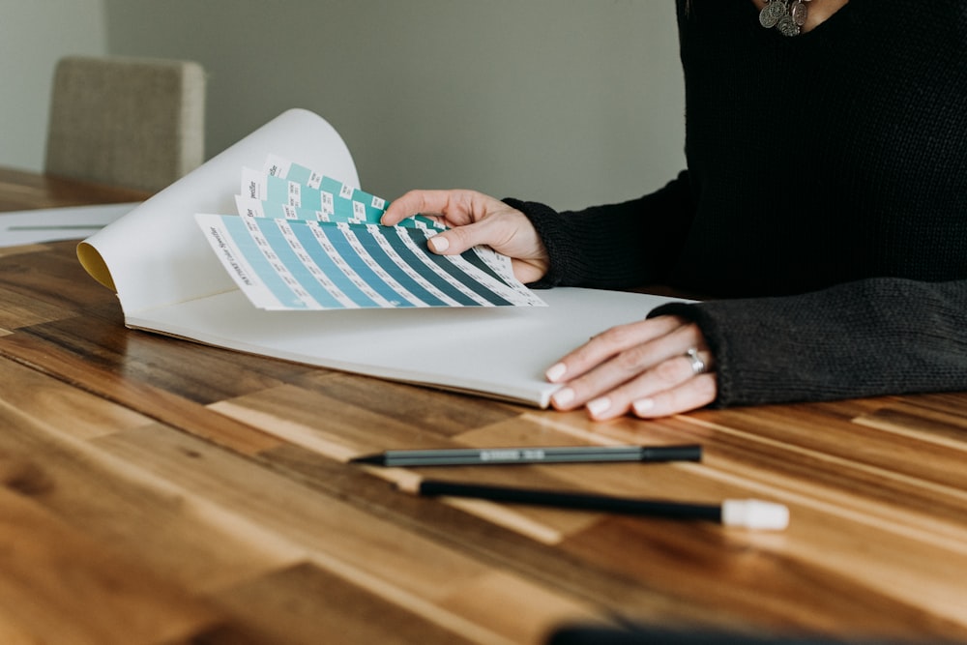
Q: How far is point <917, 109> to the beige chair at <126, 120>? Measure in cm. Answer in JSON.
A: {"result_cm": 226.9}
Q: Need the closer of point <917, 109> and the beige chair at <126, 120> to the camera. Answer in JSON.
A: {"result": "point <917, 109>"}
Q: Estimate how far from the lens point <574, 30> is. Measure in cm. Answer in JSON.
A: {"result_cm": 408.0}
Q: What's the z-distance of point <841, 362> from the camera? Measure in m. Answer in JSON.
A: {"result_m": 1.519}
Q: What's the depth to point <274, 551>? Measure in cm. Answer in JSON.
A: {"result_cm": 119.9}
